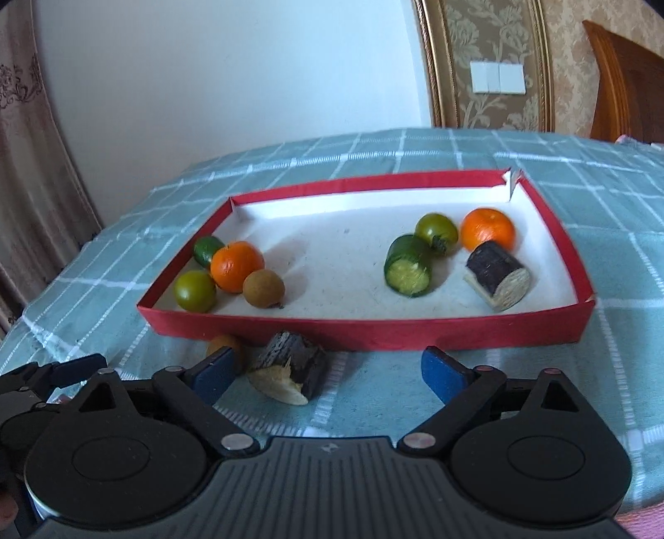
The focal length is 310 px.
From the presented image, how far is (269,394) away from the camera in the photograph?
0.160 meters

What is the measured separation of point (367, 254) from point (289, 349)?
0.414 ft

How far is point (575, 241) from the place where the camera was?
214 millimetres

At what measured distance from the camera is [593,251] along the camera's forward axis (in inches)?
7.83

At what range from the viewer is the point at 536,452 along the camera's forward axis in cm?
4.5

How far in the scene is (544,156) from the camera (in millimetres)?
368

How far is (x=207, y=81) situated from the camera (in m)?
0.730

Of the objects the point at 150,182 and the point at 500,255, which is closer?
the point at 500,255

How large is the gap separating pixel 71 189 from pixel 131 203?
0.281 meters

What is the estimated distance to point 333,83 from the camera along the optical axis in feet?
2.445

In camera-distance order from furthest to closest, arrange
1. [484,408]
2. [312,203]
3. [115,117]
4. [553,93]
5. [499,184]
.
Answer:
[115,117] → [553,93] → [312,203] → [499,184] → [484,408]

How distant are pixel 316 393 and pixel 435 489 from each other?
0.130 m

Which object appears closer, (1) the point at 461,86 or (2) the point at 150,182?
(1) the point at 461,86

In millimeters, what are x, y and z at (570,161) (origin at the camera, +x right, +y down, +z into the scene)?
(370, -176, 345)

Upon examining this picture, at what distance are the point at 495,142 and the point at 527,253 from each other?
1.099 feet

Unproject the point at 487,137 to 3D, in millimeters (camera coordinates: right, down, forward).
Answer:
(287, -253, 471)

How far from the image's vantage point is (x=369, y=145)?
0.515m

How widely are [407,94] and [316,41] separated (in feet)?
0.975

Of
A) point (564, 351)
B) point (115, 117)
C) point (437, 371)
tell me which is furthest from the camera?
point (115, 117)

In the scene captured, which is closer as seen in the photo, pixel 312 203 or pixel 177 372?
pixel 177 372

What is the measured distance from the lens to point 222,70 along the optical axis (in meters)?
0.712

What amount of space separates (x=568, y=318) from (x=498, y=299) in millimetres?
48

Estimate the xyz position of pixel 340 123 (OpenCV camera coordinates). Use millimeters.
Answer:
(34, -442, 818)
